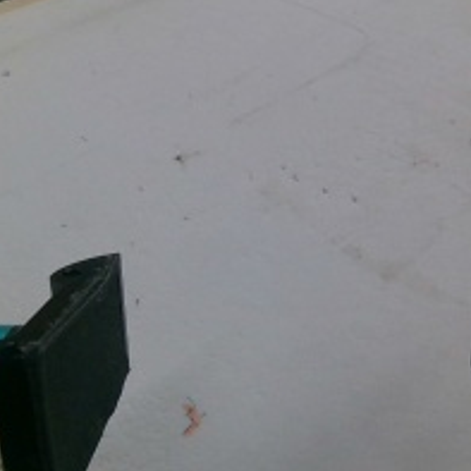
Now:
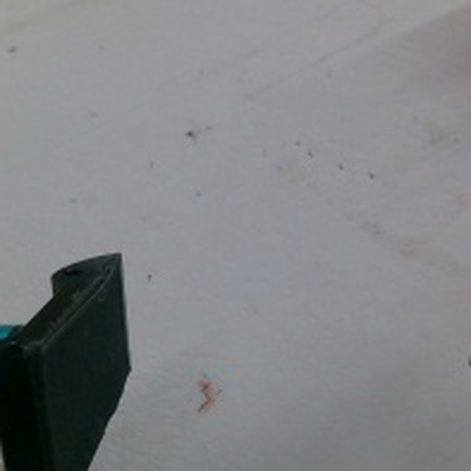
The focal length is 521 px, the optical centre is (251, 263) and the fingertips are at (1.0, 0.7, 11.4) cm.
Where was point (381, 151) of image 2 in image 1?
[363, 175]
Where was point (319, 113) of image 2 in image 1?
[304, 137]
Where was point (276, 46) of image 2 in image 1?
[263, 70]
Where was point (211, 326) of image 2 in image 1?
[197, 350]
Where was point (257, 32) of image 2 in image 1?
[245, 55]
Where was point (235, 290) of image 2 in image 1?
[220, 314]
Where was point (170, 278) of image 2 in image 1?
[158, 302]
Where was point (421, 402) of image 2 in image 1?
[400, 425]
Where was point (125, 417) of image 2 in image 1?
[112, 441]
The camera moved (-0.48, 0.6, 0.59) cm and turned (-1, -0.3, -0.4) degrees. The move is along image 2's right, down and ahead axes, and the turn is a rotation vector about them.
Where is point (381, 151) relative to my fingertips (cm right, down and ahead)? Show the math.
Match in image 1: (363, 175)
Lens distortion: small
Without the rotation = (363, 175) rotated by (1, 0.3, 0.4) degrees = (367, 166)
Shift in y = 166 - 151 = 15 px
Pixels from centre = 166 - 263 = -97 px
Depth = (focal length * move down - pixels from centre * move ahead) / shift = (521 * 0.6 - (-97) * 0.59) / 15 = (312.6 - (-57.23)) / 15 = 369.83 / 15 = 24.7 cm
Right of the camera = (x - centre x) * depth / focal length = (381 - 251) * 24.7 / 521 = 6.2 cm
Down from the camera = (y - centre y) * depth / focal length = (151 - 263) * 24.7 / 521 = -5.3 cm
From the fingertips = (right, down, depth) - fingertips = (6.2, -5.3, 24.7) - (1.0, 0.7, 11.4) = (5.2, -6.0, 13.3) cm
Between the fingers? no
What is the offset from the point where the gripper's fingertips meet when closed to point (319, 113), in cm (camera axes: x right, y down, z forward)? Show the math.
Match in image 1: (304, 137)
Lens distortion: small
Without the rotation = (304, 137) rotated by (1, 0.3, 0.4) degrees = (308, 128)
Shift in y = 128 - 113 = 15 px
Pixels from centre = 128 - 263 = -135 px
Depth = (focal length * move down - pixels from centre * move ahead) / shift = (521 * 0.6 - (-135) * 0.59) / 15 = (312.6 - (-79.65)) / 15 = 392.25 / 15 = 26.1 cm
Right of the camera = (x - centre x) * depth / focal length = (319 - 251) * 26.1 / 521 = 3.4 cm
Down from the camera = (y - centre y) * depth / focal length = (113 - 263) * 26.1 / 521 = -7.5 cm
From the fingertips = (right, down, depth) - fingertips = (3.4, -7.5, 26.1) - (1.0, 0.7, 11.4) = (2.4, -8.2, 14.7) cm
Between the fingers? no
